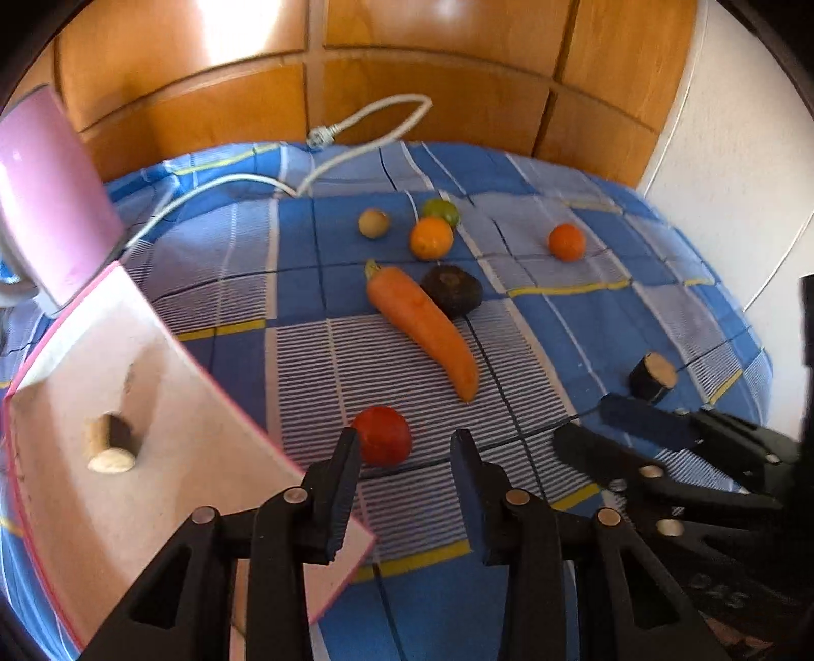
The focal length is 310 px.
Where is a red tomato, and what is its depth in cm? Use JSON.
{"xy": [382, 436], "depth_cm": 13.8}
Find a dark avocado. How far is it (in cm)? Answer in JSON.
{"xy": [452, 291], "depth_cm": 20.3}
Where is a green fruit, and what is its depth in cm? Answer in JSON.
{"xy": [441, 211], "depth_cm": 25.2}
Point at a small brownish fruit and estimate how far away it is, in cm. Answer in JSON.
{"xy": [374, 222], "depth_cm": 24.4}
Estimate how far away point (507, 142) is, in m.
0.424
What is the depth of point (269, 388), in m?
0.166
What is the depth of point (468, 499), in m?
0.087
